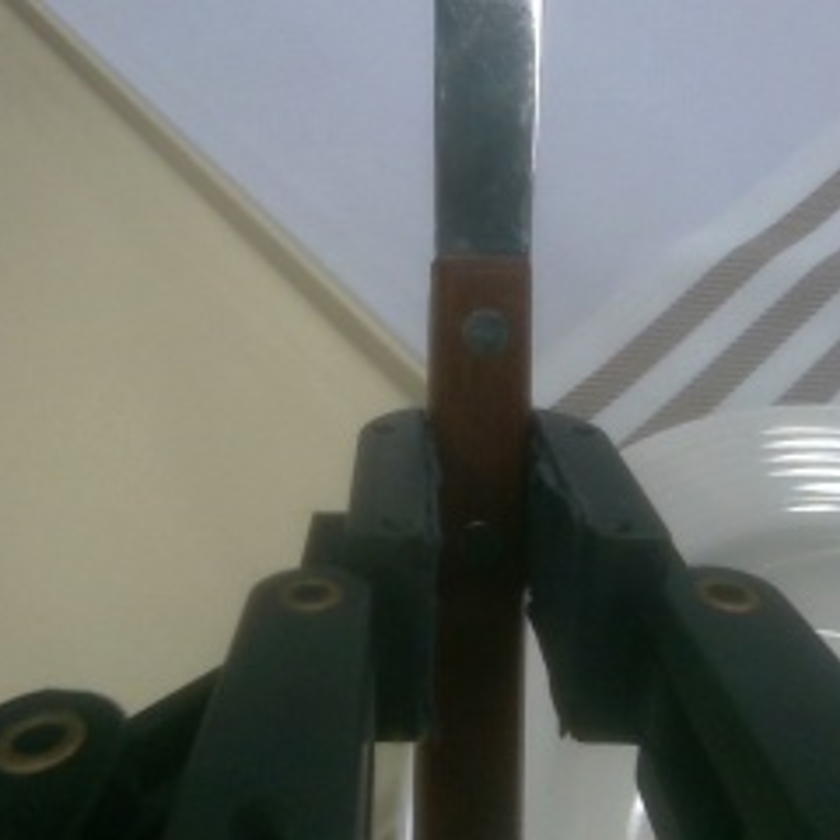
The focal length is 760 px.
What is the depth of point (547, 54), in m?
0.317
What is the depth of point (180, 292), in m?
0.258
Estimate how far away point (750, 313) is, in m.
0.257
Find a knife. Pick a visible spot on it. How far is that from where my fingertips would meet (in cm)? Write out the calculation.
Where the fingertips would meet: at (468, 464), depth ≈ 11.2 cm
Knife: at (481, 264), depth ≈ 9.3 cm
Forward = object depth - fingertip depth = 9.3 - 11.2 = -1.9 cm
Right of the fingertips ≈ 0.0 cm
Down from the fingertips ≈ -2.6 cm
Straight-line distance = √(forward² + right² + down²) = √((-1.9)² + 0.0² + (-2.6)²) = 3.2 cm
